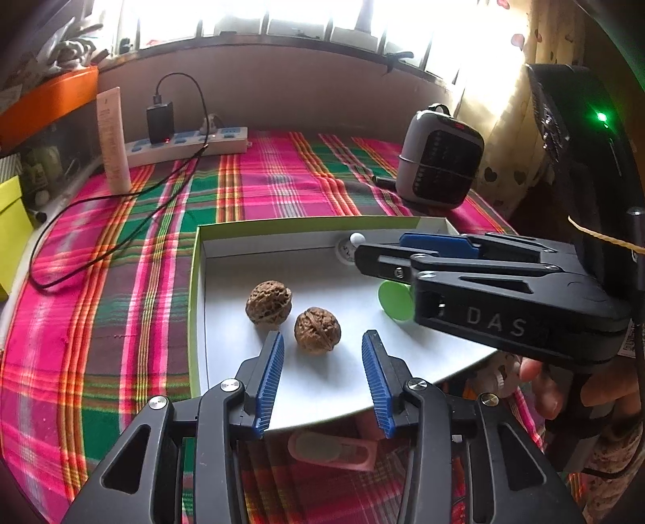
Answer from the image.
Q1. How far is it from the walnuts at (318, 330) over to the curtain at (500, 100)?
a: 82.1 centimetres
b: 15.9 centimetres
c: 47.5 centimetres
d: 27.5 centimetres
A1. a: 82.1 centimetres

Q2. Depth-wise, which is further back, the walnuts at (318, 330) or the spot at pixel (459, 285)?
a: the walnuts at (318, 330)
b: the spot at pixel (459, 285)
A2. a: the walnuts at (318, 330)

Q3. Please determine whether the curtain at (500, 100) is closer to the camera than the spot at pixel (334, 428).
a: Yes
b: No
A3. b: No

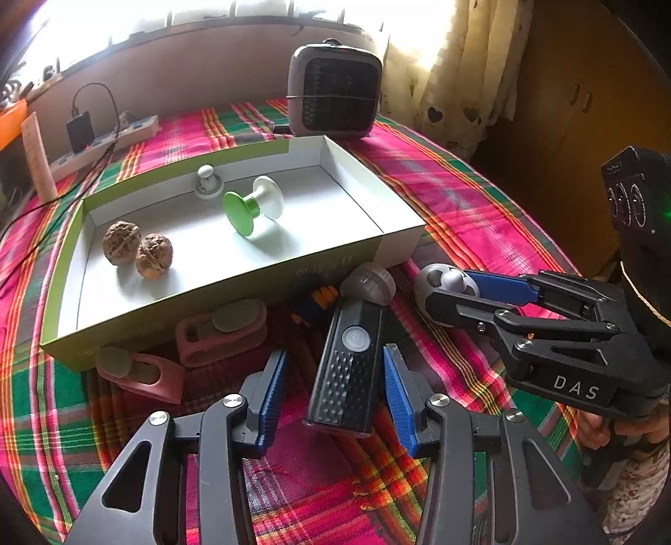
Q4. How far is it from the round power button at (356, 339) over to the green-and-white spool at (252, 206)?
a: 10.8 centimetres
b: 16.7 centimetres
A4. a: 10.8 centimetres

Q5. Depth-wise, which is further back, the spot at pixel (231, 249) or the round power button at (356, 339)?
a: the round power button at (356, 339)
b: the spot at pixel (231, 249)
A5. b: the spot at pixel (231, 249)

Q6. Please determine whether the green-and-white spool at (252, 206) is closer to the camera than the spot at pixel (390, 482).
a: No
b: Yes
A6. a: No

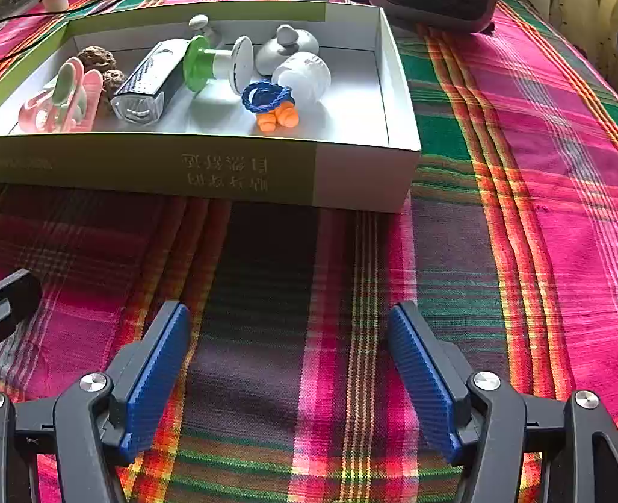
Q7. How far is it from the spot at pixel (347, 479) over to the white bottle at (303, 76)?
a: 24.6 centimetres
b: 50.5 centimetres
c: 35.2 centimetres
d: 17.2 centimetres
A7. d: 17.2 centimetres

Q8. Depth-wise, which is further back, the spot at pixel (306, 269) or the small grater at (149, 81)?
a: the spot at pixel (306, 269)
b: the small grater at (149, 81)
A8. b: the small grater at (149, 81)

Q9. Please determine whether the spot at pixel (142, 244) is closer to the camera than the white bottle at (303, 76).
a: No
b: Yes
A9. b: Yes

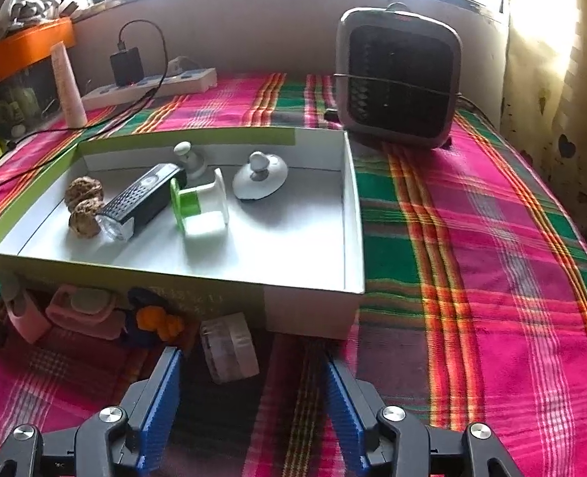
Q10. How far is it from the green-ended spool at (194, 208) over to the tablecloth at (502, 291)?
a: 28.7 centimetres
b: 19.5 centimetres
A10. b: 19.5 centimetres

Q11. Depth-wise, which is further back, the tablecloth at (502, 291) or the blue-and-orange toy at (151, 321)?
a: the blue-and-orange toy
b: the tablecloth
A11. b: the tablecloth

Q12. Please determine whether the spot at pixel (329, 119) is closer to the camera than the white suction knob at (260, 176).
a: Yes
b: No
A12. b: No

